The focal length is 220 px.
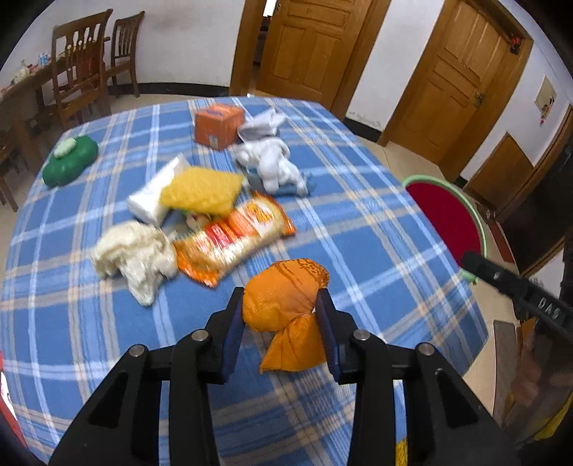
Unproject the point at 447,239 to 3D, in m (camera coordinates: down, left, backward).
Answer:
(0.007, -0.406, -0.439)

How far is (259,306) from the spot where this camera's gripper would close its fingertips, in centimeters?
2.9

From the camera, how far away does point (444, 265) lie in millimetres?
222

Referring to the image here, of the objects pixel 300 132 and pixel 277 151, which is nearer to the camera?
pixel 277 151

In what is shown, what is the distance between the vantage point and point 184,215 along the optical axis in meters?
0.183

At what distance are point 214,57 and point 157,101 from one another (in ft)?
2.070

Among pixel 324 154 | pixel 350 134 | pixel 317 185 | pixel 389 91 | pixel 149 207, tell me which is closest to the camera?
pixel 149 207

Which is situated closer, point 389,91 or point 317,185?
point 317,185

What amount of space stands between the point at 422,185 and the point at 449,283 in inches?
11.00

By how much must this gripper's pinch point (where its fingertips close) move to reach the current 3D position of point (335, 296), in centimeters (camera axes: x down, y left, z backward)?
(1.4, -4.2, -4.2)

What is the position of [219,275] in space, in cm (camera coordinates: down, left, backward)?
(2.8, 4.7, -15.7)

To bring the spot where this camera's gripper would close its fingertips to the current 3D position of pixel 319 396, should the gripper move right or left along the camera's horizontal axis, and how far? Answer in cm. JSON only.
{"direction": "right", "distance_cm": 2.5}

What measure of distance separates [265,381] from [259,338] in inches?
1.23

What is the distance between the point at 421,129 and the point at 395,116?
17.38 inches

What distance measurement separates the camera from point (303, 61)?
1.461 meters

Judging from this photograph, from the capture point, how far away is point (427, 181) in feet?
1.308

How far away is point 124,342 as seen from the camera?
0.114m

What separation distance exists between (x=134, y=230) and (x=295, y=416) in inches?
6.59

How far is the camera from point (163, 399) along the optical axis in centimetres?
9.8

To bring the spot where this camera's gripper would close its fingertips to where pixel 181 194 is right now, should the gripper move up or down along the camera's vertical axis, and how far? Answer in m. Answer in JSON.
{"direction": "up", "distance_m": 0.066}

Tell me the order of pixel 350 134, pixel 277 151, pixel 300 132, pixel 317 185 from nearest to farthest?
pixel 277 151
pixel 317 185
pixel 300 132
pixel 350 134

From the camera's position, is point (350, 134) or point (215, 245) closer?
point (215, 245)

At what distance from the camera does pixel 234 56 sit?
126.1cm

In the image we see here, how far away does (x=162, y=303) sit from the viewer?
13.9 centimetres

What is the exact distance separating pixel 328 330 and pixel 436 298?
0.601ft

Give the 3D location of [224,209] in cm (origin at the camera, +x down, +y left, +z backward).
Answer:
(-2.0, 4.4, -15.6)

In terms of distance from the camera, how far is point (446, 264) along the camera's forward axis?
0.735 feet
